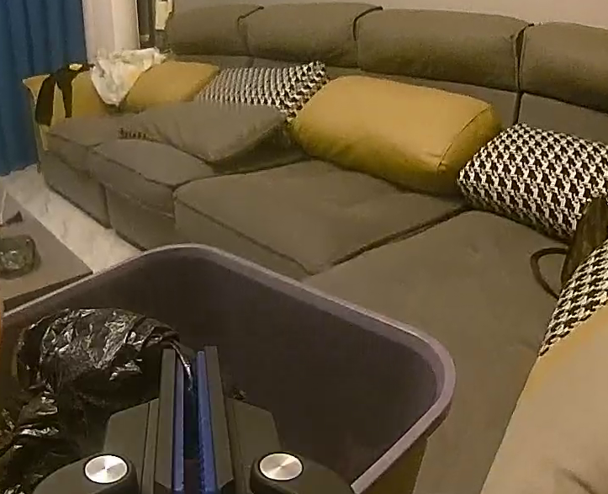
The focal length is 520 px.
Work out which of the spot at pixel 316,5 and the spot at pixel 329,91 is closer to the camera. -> the spot at pixel 329,91
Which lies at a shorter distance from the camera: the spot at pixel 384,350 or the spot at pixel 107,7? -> the spot at pixel 384,350
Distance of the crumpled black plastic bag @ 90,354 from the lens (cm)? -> roughly 13 centimeters
